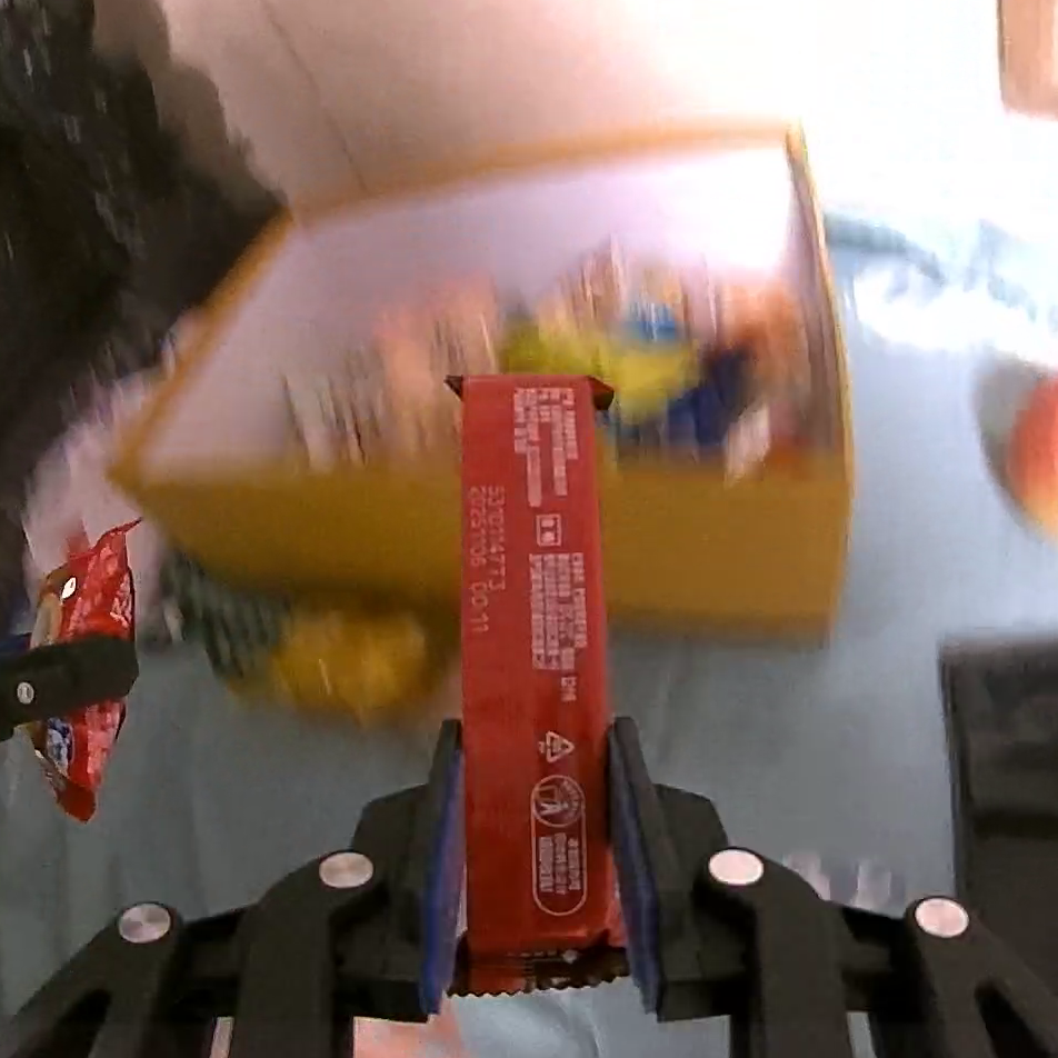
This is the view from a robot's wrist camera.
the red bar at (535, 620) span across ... 0.9 inches.
